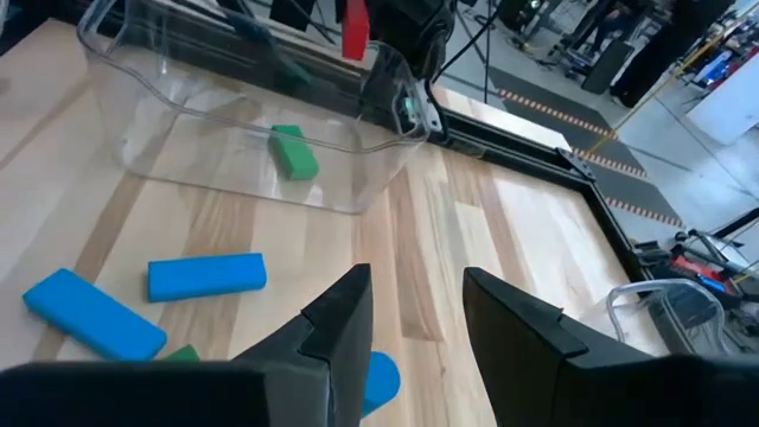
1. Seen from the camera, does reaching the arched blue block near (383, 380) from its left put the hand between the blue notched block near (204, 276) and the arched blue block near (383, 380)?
Yes.
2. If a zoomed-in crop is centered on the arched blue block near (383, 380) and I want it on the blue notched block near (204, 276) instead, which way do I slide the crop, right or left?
Left.
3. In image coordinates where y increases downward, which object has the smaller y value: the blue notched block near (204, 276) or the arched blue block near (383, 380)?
The blue notched block.
